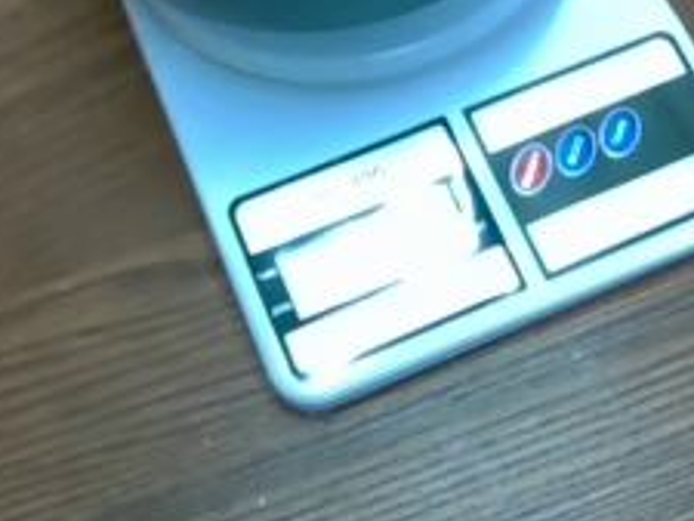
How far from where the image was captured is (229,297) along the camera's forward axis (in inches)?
11.73

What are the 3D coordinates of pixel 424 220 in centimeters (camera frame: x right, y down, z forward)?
(2.2, -1.1, 28.1)

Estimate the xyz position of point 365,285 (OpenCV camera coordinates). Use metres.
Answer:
(0.005, 0.007, 0.277)

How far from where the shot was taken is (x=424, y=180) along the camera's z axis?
0.933 ft

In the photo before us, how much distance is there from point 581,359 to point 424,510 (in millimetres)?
61

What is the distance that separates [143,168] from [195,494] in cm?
10.4

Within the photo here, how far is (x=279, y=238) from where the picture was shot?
0.283m

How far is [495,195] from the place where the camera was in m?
0.282

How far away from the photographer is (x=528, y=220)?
280mm

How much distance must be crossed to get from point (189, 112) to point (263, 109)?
0.073 feet

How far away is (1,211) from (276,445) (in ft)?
0.379

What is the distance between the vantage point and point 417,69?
287 millimetres

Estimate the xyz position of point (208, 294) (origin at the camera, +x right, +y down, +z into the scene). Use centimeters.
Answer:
(-4.0, 1.0, 29.9)

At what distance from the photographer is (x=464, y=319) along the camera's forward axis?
0.273m

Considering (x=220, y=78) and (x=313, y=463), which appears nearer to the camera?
(x=313, y=463)

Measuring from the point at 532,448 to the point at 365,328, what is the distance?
0.184 feet

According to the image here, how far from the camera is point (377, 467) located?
0.275m

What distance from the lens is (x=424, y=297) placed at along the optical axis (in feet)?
0.902

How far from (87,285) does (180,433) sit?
0.055 meters
